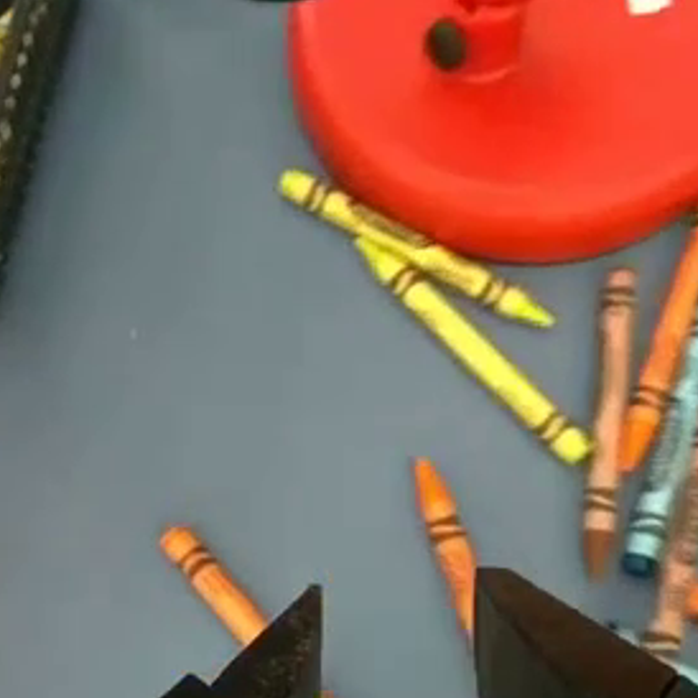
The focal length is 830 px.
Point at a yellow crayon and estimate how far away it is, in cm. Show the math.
Pixel: (306, 192)
Edge pixels: (281, 176), (551, 325)
Size in pixels = √((551 - 281)² + (325 - 176)²) = 308 px
True size ≈ 9.3 cm
Distance from the camera = focal length · true size / size in pixels = 830 · 9.3 / 308 = 25.1 cm
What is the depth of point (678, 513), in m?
0.23
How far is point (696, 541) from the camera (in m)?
0.22
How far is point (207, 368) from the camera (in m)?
0.25
